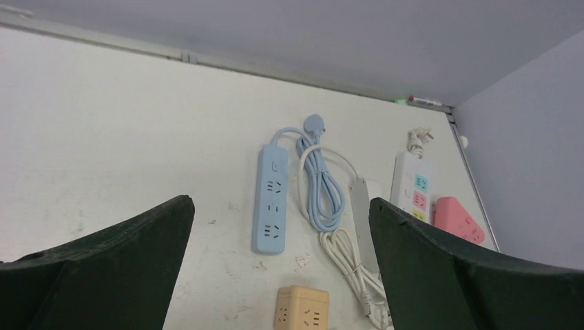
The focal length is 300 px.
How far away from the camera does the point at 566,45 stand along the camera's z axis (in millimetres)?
650

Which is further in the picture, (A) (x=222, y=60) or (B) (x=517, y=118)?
(B) (x=517, y=118)

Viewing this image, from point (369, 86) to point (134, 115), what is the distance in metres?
0.522

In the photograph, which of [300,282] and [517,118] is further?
[517,118]

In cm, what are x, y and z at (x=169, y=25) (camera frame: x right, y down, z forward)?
(-20.1, -23.7, 49.0)

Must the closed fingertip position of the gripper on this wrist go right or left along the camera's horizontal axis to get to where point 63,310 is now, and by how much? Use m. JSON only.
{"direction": "left", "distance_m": 0.046}

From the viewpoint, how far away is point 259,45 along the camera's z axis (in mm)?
556

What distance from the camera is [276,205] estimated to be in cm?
45.7

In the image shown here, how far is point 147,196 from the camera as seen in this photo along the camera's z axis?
0.407 m

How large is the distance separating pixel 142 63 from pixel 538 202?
87.0 cm

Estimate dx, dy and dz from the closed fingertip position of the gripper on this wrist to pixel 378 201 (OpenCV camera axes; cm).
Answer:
(4.5, -0.2, -1.3)

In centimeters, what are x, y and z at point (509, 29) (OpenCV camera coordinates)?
(44.4, -28.1, 59.5)

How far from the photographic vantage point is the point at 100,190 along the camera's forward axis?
0.385 metres

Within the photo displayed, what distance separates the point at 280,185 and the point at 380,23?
34.9cm

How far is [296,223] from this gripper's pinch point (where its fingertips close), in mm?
351

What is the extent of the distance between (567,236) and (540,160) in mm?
172

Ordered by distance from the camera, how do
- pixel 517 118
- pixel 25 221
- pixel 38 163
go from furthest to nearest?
1. pixel 517 118
2. pixel 38 163
3. pixel 25 221

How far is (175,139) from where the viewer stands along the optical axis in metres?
0.456

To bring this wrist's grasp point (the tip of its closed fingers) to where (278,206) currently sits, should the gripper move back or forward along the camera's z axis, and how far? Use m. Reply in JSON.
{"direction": "forward", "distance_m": 0.308}

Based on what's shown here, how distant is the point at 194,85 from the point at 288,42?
0.638 feet

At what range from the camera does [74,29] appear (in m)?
0.456

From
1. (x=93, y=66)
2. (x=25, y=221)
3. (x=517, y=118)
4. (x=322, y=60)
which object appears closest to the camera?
(x=25, y=221)

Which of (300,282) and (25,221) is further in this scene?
(300,282)

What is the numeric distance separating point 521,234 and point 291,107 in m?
0.628

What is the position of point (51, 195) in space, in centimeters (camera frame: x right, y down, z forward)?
(-29.2, 3.3, 36.0)

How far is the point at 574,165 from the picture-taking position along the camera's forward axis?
2.052 ft

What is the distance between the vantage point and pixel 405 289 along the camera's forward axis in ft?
0.331
